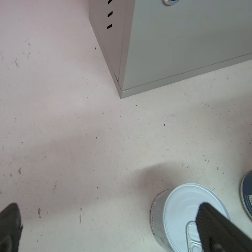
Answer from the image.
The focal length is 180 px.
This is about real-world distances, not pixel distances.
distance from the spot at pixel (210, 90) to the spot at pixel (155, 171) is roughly 185 millimetres
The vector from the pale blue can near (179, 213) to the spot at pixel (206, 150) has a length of 132 millimetres.
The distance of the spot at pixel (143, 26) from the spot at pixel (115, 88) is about 143 millimetres.
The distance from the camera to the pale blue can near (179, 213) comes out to 213 millimetres.
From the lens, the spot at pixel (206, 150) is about 311 millimetres away.
